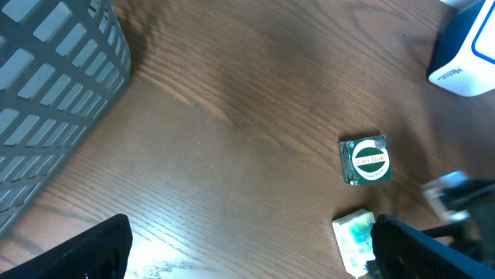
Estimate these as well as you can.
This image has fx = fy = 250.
My camera shows the grey slatted basket at [66, 54]; should I move up or down in this frame to point straight at it?
up

If you want to line up with the grey slatted basket at [66, 54], is it a left or a right move?
left

Advance the TCP 150 millimetres along its approach direction: would it remain short of the grey slatted basket at [66, 54]?
No

